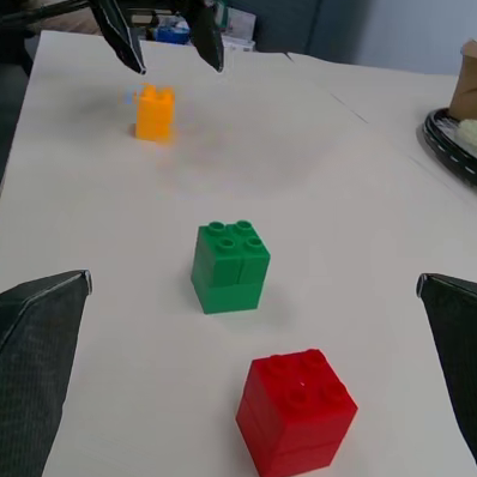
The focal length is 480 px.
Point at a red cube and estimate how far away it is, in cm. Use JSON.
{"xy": [297, 414], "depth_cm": 15.6}
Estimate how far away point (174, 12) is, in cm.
37.9
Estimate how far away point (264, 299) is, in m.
0.26
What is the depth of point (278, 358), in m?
0.17
